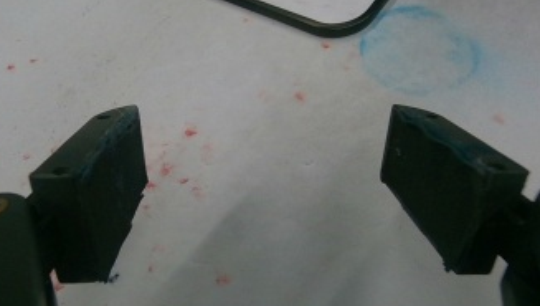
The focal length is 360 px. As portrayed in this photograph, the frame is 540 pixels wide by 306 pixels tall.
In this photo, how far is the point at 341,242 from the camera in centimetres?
11.6

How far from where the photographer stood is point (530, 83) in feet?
0.451

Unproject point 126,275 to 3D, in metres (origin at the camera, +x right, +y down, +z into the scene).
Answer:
(-0.048, 0.041, 0.117)

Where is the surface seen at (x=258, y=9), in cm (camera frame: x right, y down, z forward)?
(-0.6, -6.8, 16.9)

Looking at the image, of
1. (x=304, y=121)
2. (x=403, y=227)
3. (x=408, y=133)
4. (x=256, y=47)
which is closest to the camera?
(x=408, y=133)

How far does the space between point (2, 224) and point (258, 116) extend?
0.095 metres

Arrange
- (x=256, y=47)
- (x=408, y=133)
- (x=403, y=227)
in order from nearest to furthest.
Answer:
(x=408, y=133), (x=403, y=227), (x=256, y=47)

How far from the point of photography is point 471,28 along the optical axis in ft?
0.502

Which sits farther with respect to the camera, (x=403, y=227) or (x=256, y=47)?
(x=256, y=47)

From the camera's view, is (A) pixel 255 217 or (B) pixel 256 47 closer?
(A) pixel 255 217

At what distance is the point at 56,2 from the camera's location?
196 millimetres

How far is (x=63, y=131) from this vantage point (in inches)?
5.88

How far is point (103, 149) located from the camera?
8.2 cm

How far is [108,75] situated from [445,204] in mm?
148

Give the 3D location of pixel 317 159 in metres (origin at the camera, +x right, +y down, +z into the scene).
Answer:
(0.017, 0.002, 0.131)

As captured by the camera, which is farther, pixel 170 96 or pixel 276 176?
pixel 170 96

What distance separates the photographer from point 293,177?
128mm

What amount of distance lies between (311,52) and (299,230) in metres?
0.079

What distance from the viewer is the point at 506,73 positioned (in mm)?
141

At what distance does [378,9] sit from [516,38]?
54 mm

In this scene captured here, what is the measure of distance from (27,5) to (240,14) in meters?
0.130

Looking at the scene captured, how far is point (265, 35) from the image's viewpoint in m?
0.164
